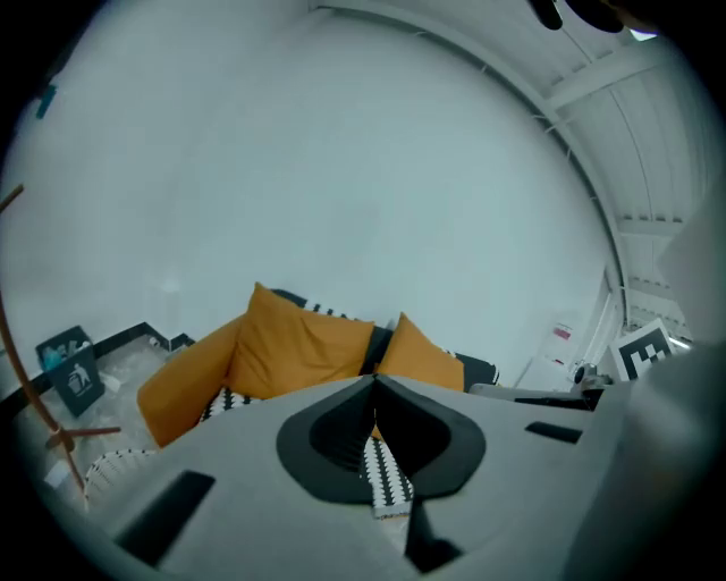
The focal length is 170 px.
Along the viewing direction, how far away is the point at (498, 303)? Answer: About 92.9 cm.
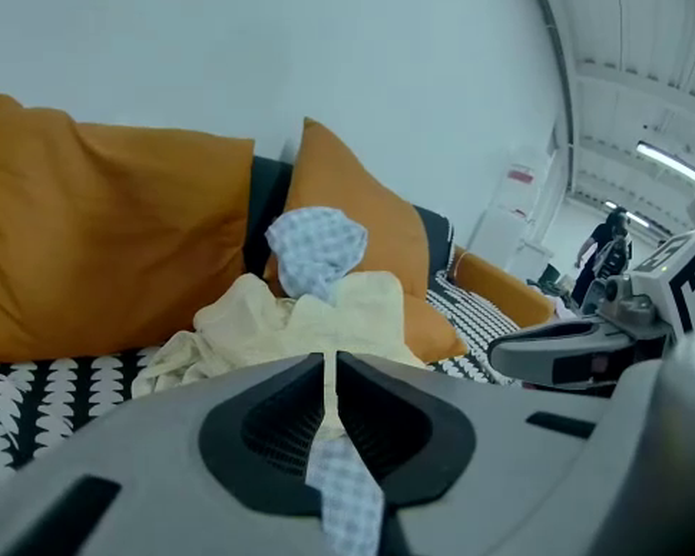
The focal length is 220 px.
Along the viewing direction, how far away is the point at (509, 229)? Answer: About 122.6 cm.
